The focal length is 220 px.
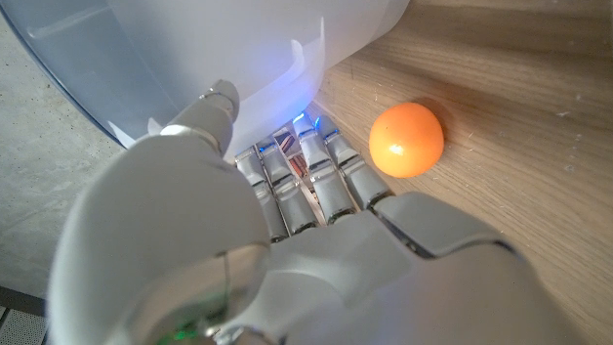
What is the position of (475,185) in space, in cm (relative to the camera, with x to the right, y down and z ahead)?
(17.8, 1.3, 23.4)

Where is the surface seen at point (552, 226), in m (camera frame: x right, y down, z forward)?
(0.203, 0.041, 0.184)

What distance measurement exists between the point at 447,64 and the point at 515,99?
2.41 inches

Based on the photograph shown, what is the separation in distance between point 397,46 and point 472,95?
9.4cm

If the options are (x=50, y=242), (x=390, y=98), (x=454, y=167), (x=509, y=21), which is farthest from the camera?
(x=50, y=242)

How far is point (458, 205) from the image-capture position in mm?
271

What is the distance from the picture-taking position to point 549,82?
5.82 inches

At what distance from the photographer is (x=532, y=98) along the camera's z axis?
160 mm

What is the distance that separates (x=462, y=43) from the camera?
0.18 m

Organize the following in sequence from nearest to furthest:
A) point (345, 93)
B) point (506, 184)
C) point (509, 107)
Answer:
point (509, 107)
point (506, 184)
point (345, 93)

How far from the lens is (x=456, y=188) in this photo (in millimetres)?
261

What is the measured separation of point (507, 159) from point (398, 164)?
8.7 centimetres

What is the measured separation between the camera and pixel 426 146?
8.58 inches

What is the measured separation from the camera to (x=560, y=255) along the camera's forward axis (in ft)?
0.62

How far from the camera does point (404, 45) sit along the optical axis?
23.8 centimetres

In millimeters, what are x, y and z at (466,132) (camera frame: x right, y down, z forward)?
(156, -36, 218)

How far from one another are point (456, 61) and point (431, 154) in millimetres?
78

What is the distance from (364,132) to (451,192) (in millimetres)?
173

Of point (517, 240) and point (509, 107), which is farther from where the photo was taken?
point (517, 240)

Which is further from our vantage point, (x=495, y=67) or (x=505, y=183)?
(x=505, y=183)

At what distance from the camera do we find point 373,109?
1.135 ft

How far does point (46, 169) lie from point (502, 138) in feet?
4.58

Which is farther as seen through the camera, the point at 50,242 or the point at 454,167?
the point at 50,242
